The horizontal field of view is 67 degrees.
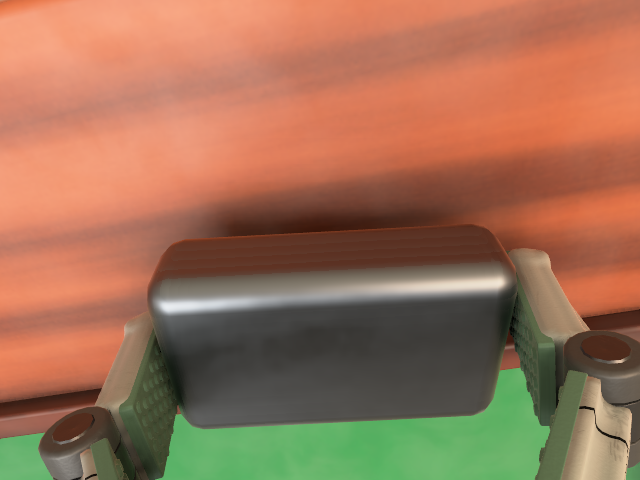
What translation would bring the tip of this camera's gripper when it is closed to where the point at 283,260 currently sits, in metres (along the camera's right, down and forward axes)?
(-0.015, -0.021, -0.028)

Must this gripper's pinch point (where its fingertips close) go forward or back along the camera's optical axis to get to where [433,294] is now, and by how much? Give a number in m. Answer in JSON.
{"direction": "back", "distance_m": 0.033}

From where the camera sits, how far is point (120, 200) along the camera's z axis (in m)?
0.157

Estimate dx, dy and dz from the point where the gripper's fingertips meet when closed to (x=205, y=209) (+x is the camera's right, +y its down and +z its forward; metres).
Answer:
(-0.042, -0.036, 0.003)

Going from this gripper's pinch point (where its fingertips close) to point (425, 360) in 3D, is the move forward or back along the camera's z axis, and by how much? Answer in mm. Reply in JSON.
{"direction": "back", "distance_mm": 21}

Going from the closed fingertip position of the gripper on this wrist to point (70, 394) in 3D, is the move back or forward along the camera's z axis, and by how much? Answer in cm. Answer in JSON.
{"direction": "forward", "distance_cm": 5.1}

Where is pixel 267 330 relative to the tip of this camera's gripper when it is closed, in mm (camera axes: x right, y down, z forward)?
(-19, -2, -29)

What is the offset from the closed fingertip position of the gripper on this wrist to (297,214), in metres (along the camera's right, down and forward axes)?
(-0.012, -0.034, 0.004)

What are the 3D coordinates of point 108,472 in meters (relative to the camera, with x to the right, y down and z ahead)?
(-0.043, 0.047, 0.097)

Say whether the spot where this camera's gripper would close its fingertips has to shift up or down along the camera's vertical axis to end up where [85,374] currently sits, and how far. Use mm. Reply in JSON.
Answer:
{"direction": "down", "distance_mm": 31}

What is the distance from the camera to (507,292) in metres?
0.124

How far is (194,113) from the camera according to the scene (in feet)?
0.462

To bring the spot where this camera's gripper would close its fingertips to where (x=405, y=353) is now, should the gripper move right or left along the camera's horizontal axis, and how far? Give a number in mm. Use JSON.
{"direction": "right", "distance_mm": 19}

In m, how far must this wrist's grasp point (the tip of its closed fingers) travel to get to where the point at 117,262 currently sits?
0.080

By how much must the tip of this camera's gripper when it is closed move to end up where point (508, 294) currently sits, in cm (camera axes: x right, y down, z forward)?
(4.4, -1.2, -3.2)

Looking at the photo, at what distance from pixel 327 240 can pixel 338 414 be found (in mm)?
54

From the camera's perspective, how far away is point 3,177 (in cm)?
15.3

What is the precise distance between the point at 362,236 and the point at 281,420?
0.204 feet

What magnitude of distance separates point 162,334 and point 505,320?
92 millimetres

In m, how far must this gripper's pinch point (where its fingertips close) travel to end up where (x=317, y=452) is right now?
0.169
